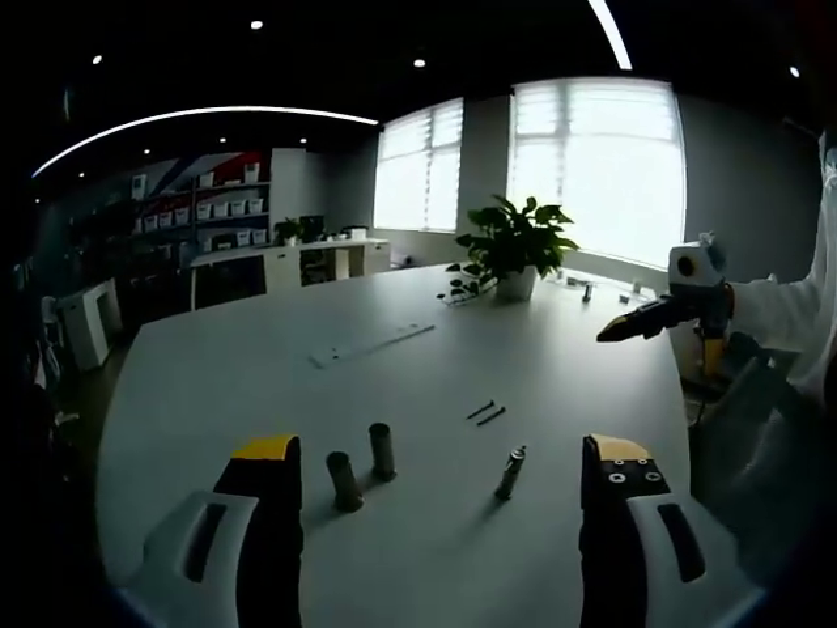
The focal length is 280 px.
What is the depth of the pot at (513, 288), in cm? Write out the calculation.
True size ~ 12.5 cm
Opposite edges: (498, 283), (534, 283)
Size in the image = 534 - 498 = 36 px
Depth = focal length * true size / size in the image = 280 * 12.5 / 36 = 97.2 cm
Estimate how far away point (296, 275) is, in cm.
270.9
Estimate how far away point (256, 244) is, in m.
4.245
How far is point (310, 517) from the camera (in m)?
0.184
